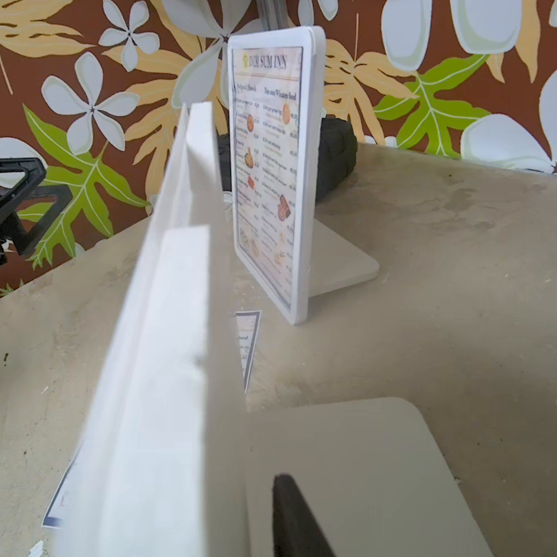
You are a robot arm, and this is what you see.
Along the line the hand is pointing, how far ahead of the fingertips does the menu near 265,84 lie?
roughly 28.1 cm
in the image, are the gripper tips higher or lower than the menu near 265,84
lower
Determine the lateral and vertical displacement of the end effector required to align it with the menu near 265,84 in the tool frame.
3.1 cm to the right, 9.0 cm up
